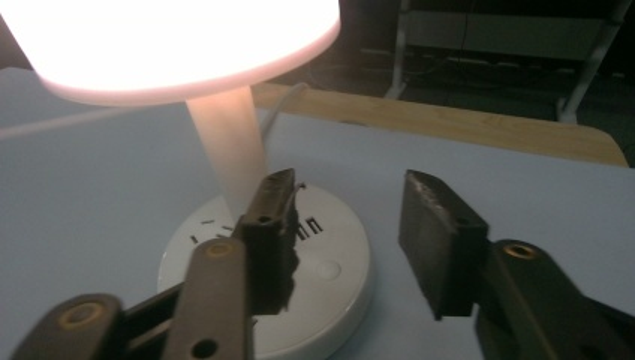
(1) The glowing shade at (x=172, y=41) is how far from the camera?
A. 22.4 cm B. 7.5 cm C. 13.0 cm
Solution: B
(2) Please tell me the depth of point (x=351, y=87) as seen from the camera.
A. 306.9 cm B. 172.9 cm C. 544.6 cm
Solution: B
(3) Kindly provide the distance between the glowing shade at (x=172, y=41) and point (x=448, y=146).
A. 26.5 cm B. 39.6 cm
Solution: A
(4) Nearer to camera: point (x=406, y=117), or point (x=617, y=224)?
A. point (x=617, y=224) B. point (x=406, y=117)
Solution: A
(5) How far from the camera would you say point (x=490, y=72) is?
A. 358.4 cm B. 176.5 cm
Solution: B
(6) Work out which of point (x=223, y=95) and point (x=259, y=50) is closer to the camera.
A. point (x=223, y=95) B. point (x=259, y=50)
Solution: B
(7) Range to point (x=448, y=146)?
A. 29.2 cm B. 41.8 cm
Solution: A
